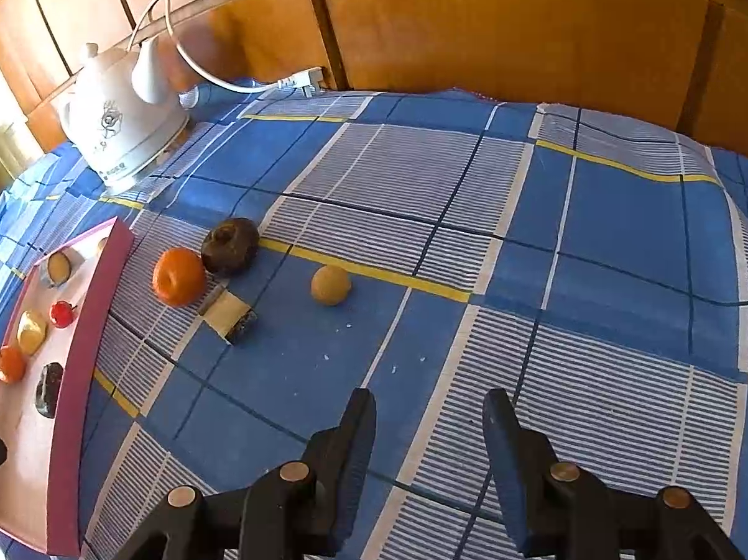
The real-world width of the small tan ball is close to 25 mm.
The direct distance between the dark fruit at (230,246) and the blue checked cloth at (592,267) works out to 238 mm.
Comparing the dark fruit with the cut pale chunk, the nearer to the camera is the cut pale chunk.
The real-world distance between the small tan ball at (331,284) and the cut pale chunk at (229,317) is approximately 65 mm.
